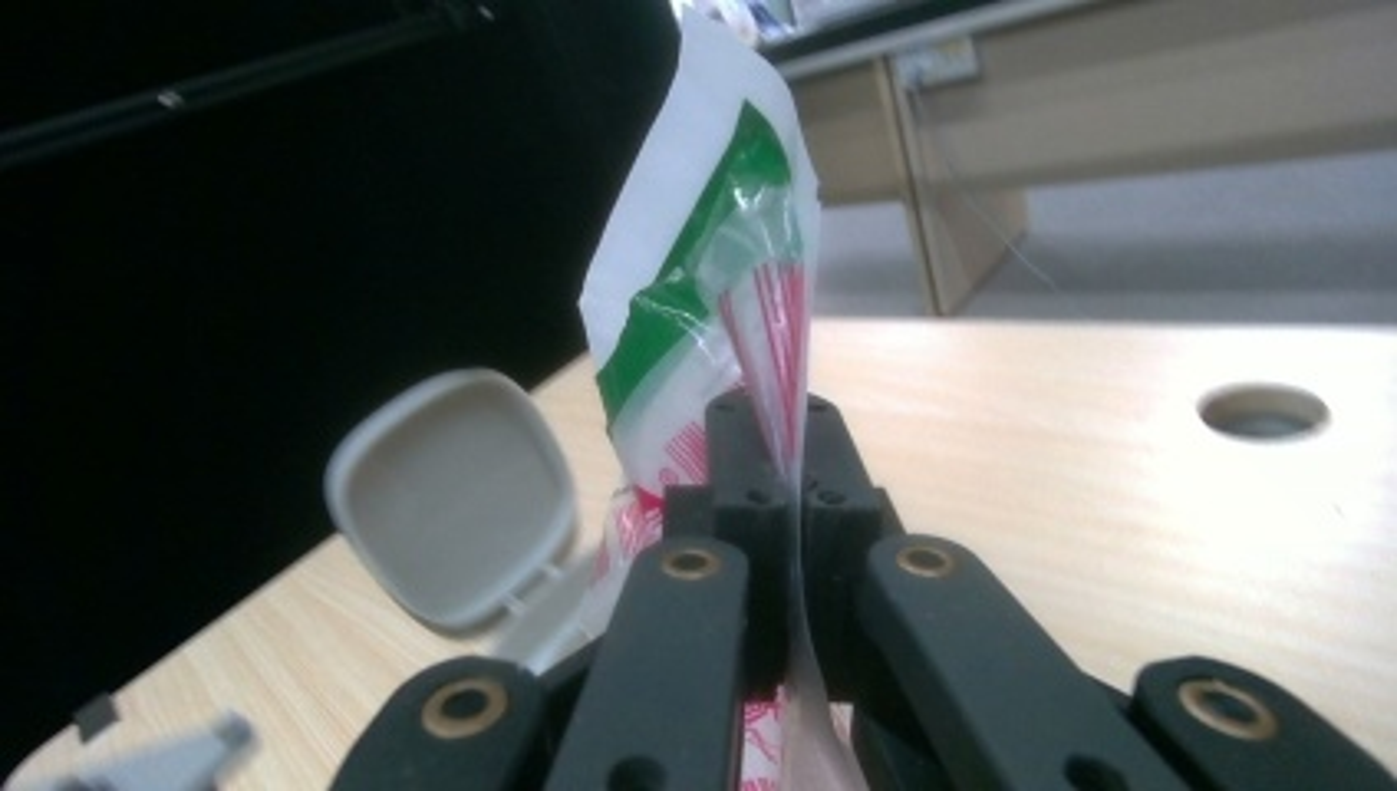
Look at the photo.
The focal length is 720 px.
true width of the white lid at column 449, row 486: 7.3 cm
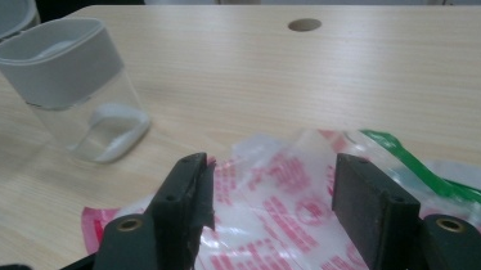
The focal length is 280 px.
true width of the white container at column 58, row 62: 8.3 cm
